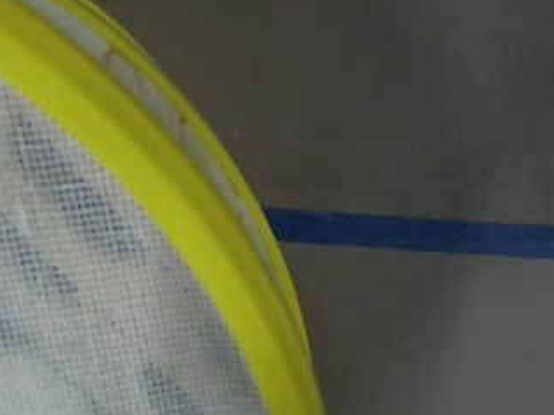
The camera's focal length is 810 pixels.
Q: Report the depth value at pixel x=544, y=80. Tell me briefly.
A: I'd estimate 23.1 centimetres.
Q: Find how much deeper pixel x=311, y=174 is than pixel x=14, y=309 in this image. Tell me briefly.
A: 6.1 centimetres farther.
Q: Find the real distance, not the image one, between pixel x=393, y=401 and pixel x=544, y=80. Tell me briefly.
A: roughly 10.6 centimetres
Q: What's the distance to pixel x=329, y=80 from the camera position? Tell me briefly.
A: Its depth is about 22.5 centimetres.
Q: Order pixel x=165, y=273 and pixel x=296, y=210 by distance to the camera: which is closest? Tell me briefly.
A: Pixel x=165, y=273, by the look of it.
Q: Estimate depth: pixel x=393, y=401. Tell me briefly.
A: Roughly 25.1 centimetres from the viewpoint.
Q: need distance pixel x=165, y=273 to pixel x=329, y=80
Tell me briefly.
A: approx 8.9 centimetres
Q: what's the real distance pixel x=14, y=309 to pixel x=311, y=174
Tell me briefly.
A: Straight line: 9.5 centimetres.
